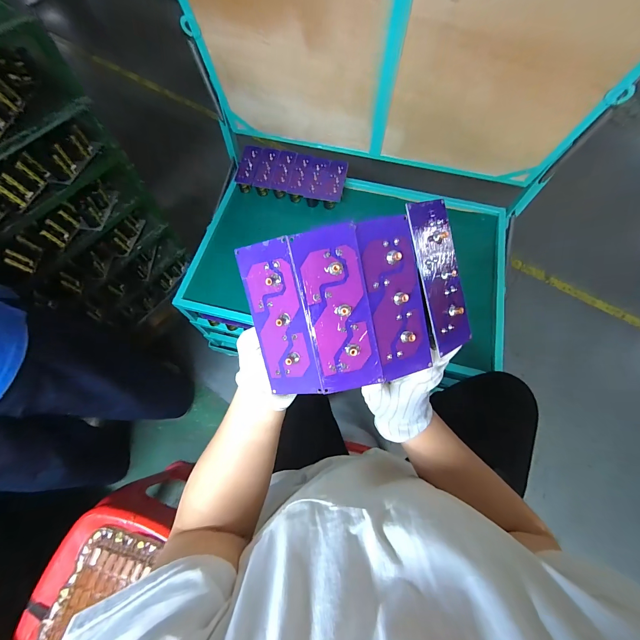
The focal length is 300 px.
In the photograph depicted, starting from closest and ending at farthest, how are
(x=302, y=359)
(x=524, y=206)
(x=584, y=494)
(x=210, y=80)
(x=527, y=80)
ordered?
(x=302, y=359) < (x=527, y=80) < (x=210, y=80) < (x=524, y=206) < (x=584, y=494)

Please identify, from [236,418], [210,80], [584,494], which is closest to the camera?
[236,418]

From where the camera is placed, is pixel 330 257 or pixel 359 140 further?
pixel 359 140

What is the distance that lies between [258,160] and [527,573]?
103.7cm

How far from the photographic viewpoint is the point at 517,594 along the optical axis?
193 mm

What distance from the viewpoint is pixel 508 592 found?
19.3cm

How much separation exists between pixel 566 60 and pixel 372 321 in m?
0.669

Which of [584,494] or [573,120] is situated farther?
[584,494]

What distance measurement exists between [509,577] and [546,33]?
762mm

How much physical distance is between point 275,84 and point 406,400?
2.561 feet

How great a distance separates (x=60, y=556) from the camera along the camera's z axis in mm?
598

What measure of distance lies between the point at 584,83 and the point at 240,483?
87.7 cm

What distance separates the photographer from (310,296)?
25.1cm

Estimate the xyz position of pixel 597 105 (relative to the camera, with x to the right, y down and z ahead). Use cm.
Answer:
(53.9, -41.6, 58.6)

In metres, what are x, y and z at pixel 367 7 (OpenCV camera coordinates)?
(0.083, -0.550, 0.531)

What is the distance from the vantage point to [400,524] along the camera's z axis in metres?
0.233

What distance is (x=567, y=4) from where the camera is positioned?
46.8cm

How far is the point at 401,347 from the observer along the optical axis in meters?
0.267

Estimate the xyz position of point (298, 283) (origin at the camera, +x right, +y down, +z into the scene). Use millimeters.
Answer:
(-17, -30, 250)

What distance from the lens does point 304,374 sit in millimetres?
270

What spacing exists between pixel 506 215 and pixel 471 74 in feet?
1.465

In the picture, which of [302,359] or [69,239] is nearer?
[302,359]

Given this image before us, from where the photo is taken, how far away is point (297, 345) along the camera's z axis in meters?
0.266
